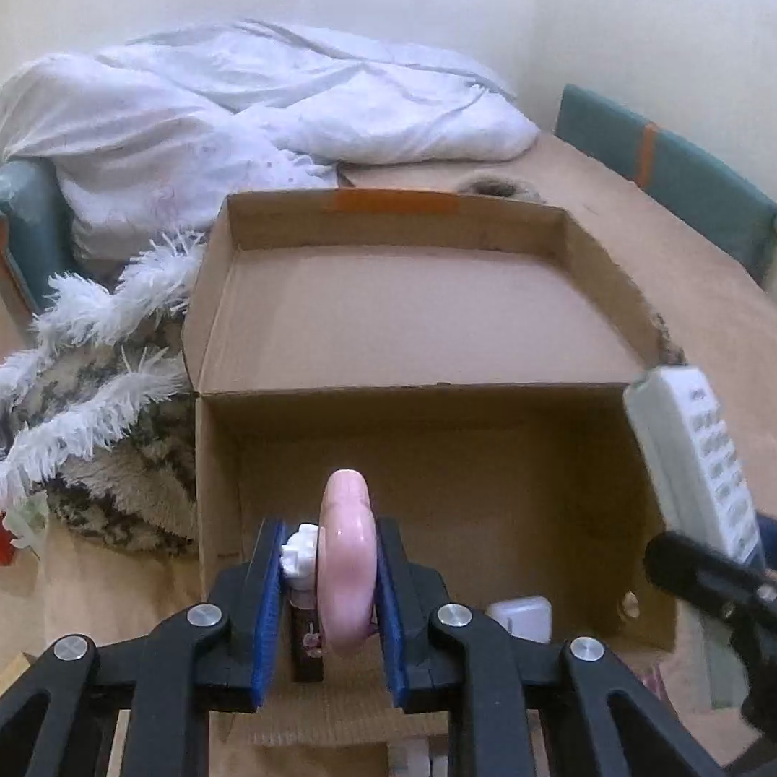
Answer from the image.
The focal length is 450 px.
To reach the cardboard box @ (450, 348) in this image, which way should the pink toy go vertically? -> up
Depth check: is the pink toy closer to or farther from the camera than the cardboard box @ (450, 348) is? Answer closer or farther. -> closer
